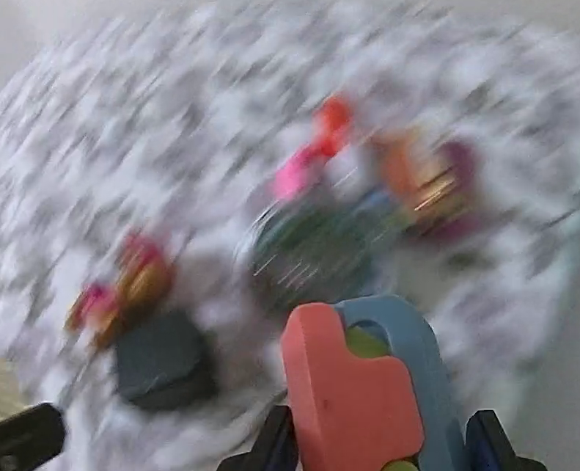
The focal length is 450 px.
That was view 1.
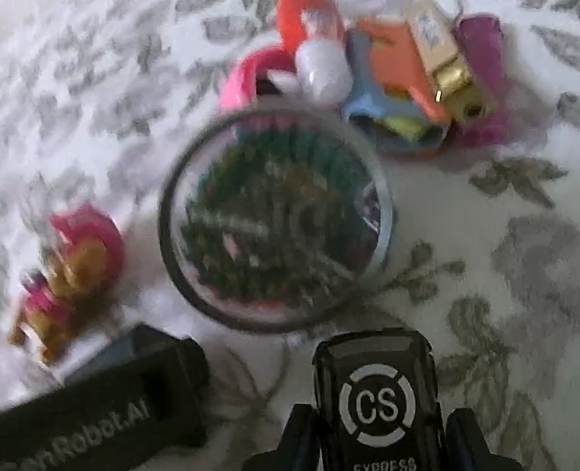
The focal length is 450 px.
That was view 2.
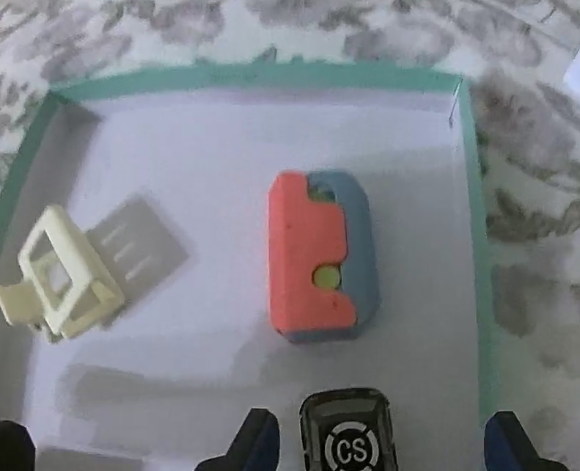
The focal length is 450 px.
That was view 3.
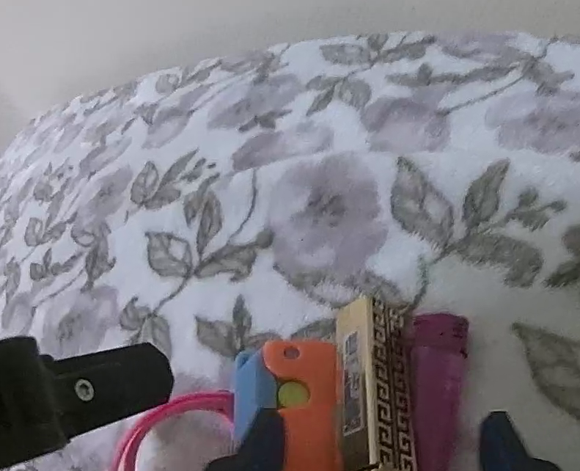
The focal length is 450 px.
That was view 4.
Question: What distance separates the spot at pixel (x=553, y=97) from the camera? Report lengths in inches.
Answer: 8.3 in

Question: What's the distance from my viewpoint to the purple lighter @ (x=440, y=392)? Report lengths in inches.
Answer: 5.3 in

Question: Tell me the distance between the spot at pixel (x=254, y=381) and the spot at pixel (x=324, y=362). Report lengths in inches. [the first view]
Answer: 4.7 in

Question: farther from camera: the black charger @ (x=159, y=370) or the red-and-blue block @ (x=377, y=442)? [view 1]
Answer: The black charger

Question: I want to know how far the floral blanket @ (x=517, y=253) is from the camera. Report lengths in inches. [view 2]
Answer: 5.2 in

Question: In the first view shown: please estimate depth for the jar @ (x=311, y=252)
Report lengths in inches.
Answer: 7.7 in

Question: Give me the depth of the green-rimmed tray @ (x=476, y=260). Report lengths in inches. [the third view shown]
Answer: 6.3 in

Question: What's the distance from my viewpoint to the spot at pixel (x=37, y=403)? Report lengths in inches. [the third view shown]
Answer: 6.9 in

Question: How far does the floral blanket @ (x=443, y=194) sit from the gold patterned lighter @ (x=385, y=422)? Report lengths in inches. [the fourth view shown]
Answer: 4.4 in

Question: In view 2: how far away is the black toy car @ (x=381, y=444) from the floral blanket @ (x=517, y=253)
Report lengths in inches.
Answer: 3.2 in

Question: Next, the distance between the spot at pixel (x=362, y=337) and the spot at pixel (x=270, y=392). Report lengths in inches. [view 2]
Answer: 2.1 in

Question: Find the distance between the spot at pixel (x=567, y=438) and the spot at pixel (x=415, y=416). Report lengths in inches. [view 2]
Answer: 2.1 in

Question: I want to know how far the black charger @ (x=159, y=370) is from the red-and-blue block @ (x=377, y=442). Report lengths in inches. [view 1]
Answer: 5.3 in

